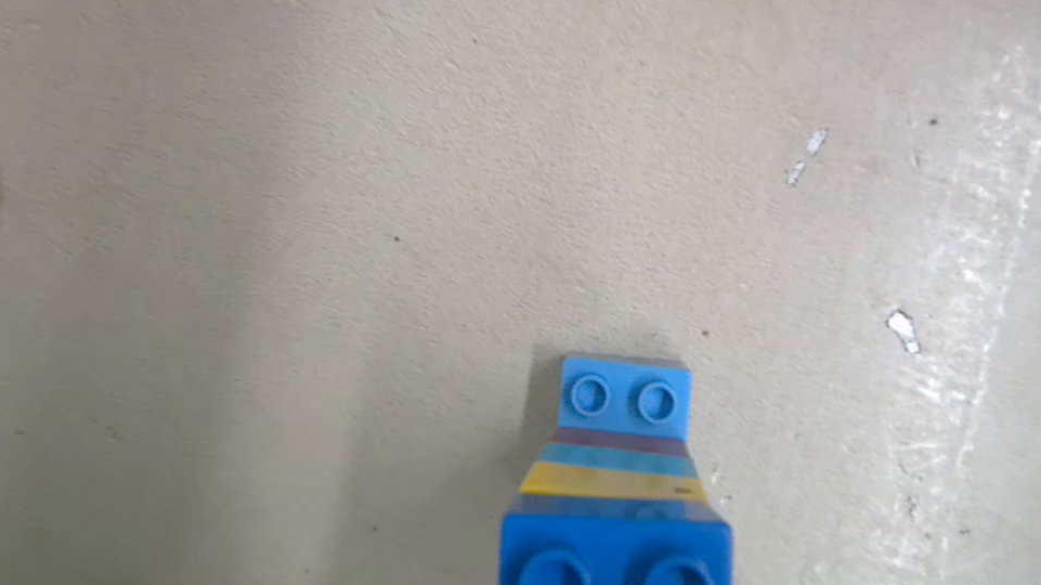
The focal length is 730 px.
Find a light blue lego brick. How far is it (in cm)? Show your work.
Location: (615, 397)
Endpoints: (561, 390), (689, 404)
Span in pixels = sqrt((689 - 561)^2 + (404 - 390)^2) = 129 px
True span: about 3.1 cm
Distance from the camera = focal length * true span / span in pixels = 730 * 3.1 / 129 = 17.5 cm
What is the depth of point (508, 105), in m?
0.191
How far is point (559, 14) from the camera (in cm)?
19.1
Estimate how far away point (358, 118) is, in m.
0.193
